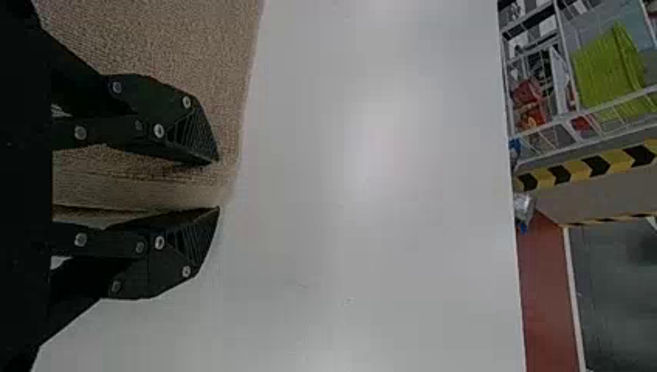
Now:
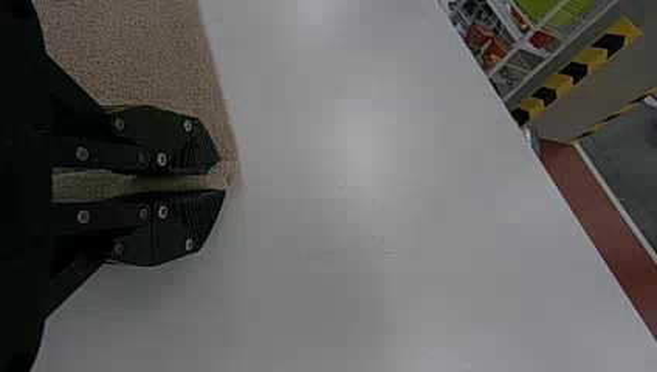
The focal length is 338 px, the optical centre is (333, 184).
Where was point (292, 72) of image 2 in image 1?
[338, 97]
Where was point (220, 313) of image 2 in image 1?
[187, 312]
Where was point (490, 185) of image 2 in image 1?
[463, 268]
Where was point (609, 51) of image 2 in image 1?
[636, 162]
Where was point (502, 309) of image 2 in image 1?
out of view
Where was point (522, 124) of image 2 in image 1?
[526, 191]
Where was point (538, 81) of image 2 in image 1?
[560, 159]
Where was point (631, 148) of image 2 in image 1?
[611, 253]
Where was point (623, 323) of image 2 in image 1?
out of view
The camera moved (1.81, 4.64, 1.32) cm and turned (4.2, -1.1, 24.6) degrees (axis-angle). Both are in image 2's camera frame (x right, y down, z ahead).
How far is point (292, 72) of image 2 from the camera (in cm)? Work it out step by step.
Match in image 1: (338, 97)
Lens distortion: small
Corrected for the turn = (338, 97) rotated by (-4.2, 1.1, -24.6) degrees = (313, 127)
Disparity in y = 127 - 72 = 55 px
Pixels from centre = 127 - 184 = -57 px
Depth = (focal length * move down - pixels from centre * move ahead) / disparity = (338 * 4.64 - (-57) * 1.32) / 55 = (1568.32 - (-75.24)) / 55 = 1643.56 / 55 = 29.9 cm
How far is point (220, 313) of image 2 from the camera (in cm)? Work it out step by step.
Match in image 1: (187, 312)
Lens distortion: small
Corrected for the turn = (187, 312) rotated by (-4.2, 1.1, -24.6) degrees = (263, 390)
Disparity in y = 390 - 313 = 77 px
Pixels from centre = 390 - 184 = 206 px
Depth = (focal length * move down - pixels from centre * move ahead) / disparity = (338 * 4.64 - 206 * 1.32) / 77 = (1568.32 - 271.92) / 77 = 1296.4 / 77 = 16.8 cm
